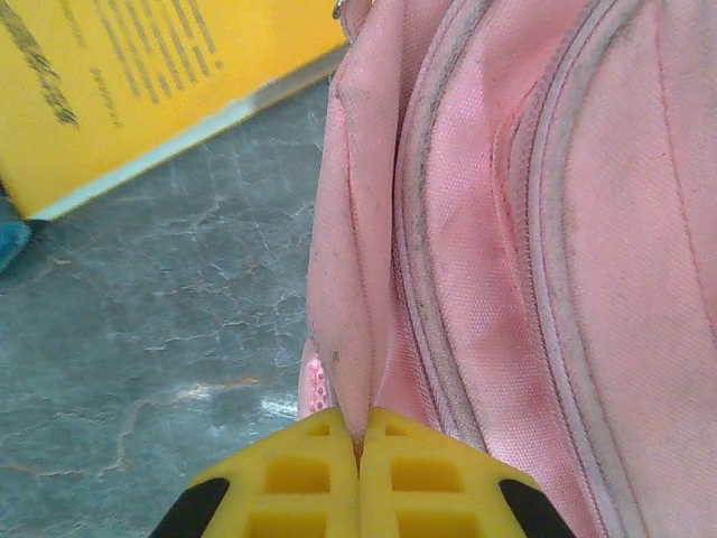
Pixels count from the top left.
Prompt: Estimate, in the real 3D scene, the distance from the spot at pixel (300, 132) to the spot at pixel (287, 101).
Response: 1.7 cm.

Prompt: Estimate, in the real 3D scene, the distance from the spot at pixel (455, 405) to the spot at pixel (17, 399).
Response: 26.8 cm.

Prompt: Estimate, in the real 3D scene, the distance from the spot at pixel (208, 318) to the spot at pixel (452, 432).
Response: 15.1 cm.

